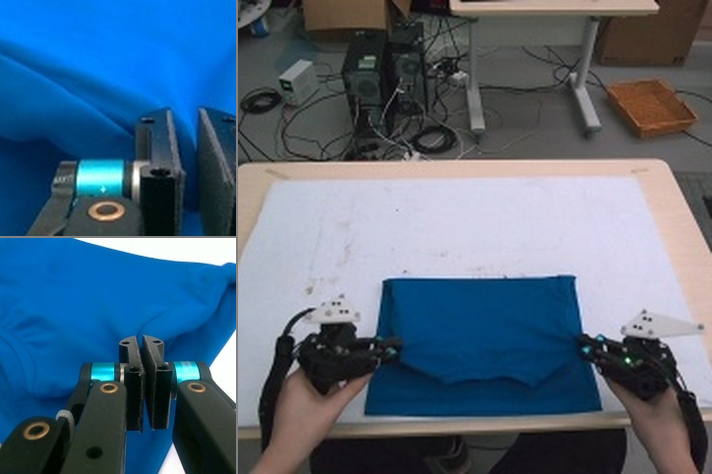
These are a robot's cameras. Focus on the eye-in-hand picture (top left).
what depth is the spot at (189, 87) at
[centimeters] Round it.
17 cm
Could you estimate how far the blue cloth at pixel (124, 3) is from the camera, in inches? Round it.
7 in
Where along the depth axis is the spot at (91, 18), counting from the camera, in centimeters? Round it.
18 cm
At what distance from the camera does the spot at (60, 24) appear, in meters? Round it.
0.18 m
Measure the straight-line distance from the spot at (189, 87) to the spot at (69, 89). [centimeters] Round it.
5 cm
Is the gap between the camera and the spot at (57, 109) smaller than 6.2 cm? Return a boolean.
False
